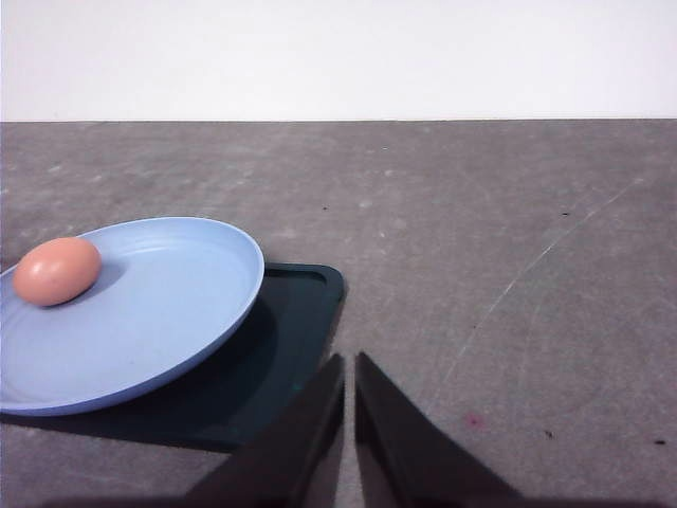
If I'm looking through this camera, how far away is the spot at pixel x=332, y=374? (Unit: inches)
4.3 inches.
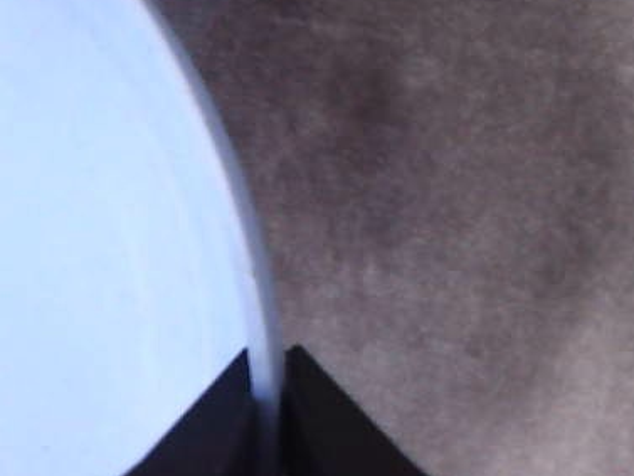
If I'm looking through this camera, how far away is the spot at pixel x=318, y=330? (Unit: inches)
8.4 inches.
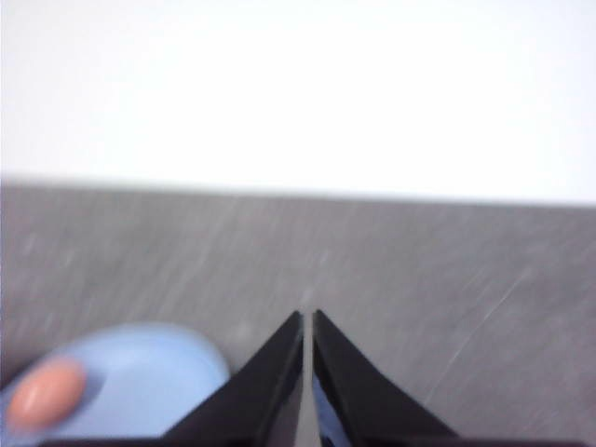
If I'm looking through this camera, how far away is the spot at pixel x=211, y=60? (Unit: inches)
25.6 inches.
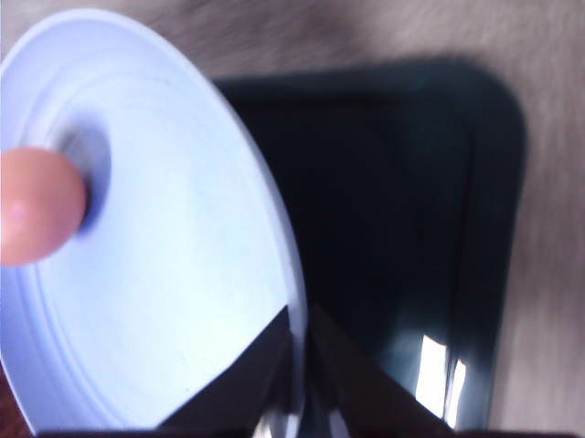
If I'm looking through this camera, how far away is the spot at pixel x=462, y=235? (Unit: inches)
4.6 inches.
